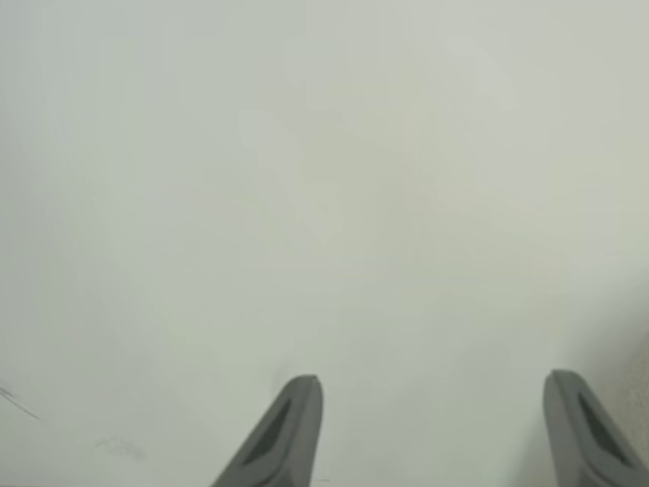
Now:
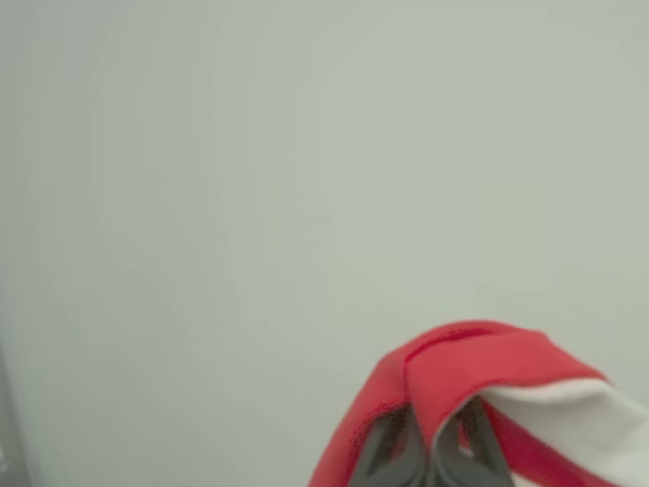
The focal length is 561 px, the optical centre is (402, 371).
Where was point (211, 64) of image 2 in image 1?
out of view
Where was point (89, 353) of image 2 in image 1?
out of view
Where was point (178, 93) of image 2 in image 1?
out of view
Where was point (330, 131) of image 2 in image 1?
out of view
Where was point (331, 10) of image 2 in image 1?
out of view
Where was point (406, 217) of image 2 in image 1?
out of view
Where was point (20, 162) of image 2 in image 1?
out of view
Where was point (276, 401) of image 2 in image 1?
out of view
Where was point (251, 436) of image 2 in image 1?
out of view
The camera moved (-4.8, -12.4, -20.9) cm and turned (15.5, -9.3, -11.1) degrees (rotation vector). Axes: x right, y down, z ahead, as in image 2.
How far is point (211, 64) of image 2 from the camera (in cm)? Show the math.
Same point in image 1: out of view, so can't triangulate
Depth by eye ≈ 52.2 cm
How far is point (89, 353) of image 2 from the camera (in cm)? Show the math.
Same point in image 1: out of view, so can't triangulate
Depth by eye ≈ 71.9 cm
